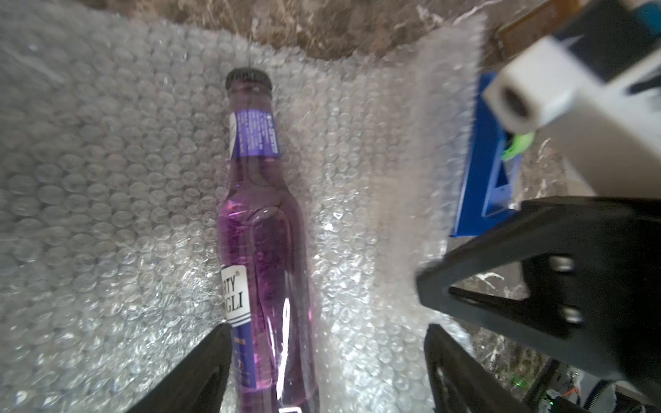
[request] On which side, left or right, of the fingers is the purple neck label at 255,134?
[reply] Left, that's it.
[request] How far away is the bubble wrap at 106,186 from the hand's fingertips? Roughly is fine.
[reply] roughly 0.15 m
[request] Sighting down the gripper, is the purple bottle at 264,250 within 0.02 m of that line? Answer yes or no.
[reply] no
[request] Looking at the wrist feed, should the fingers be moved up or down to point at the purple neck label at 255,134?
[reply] Move the hand up.
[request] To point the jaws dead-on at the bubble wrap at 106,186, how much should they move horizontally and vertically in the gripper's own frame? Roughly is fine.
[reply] Shift 0.13 m left and 0.04 m up.
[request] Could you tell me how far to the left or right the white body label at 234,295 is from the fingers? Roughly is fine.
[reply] 0.05 m left, more or less.
